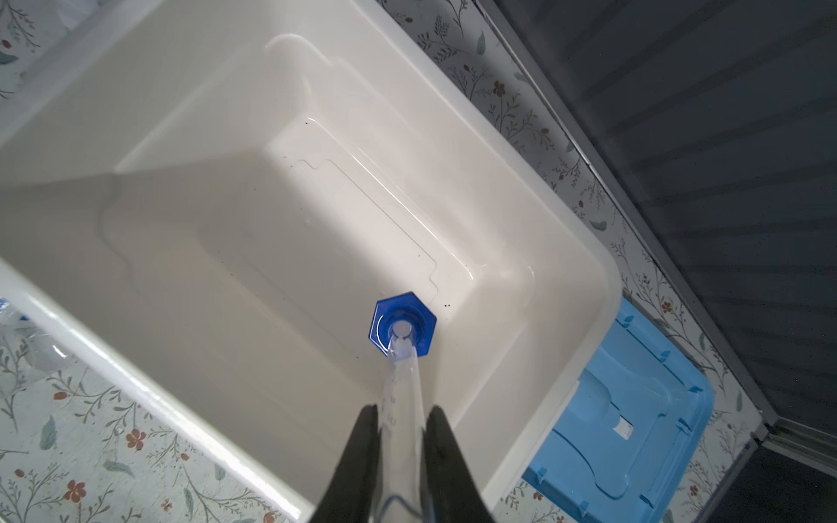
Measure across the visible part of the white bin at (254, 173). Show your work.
Physical size ≈ 33.2 cm
Edge pixels: (62, 46), (545, 435)
Apparent size = √((545 - 62)² + (435 - 46)²) = 620 px
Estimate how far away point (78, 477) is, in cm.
28.3
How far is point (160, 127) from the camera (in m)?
0.201
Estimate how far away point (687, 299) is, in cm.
43.7
